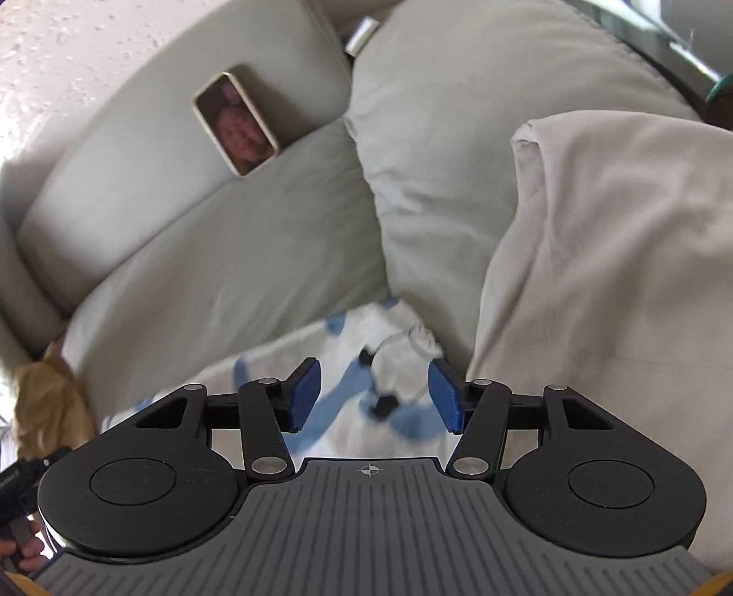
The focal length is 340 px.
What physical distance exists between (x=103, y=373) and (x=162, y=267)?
239mm

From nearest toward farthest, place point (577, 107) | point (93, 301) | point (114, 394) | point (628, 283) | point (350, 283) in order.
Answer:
point (628, 283)
point (577, 107)
point (350, 283)
point (114, 394)
point (93, 301)

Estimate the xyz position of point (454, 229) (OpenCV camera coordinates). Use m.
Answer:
(0.064, -0.051, 0.269)

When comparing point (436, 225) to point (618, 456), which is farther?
point (436, 225)

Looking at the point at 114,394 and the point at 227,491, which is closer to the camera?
the point at 227,491

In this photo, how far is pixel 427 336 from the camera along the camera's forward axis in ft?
0.855

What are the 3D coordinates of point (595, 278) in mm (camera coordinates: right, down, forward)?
(127, -8, 168)

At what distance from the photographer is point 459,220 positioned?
26.6 centimetres

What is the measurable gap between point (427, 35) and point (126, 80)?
1.748 feet

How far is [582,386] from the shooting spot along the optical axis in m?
0.158

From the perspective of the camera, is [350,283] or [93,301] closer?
[350,283]

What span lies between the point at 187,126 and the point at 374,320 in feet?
1.451

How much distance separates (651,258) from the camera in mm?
153

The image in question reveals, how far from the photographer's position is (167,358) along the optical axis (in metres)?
0.415

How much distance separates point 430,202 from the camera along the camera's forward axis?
29.2 centimetres

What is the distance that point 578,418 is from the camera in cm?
7.3

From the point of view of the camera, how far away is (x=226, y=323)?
1.285 feet

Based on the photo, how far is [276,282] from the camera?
0.385m

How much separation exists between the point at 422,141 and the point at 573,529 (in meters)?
0.336

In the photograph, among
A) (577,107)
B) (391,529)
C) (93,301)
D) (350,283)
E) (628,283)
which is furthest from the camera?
(93,301)

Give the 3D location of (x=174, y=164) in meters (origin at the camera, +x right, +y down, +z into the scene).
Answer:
(-0.341, -0.215, 0.477)

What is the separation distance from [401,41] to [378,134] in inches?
6.67

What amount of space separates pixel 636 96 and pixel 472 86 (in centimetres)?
17.4
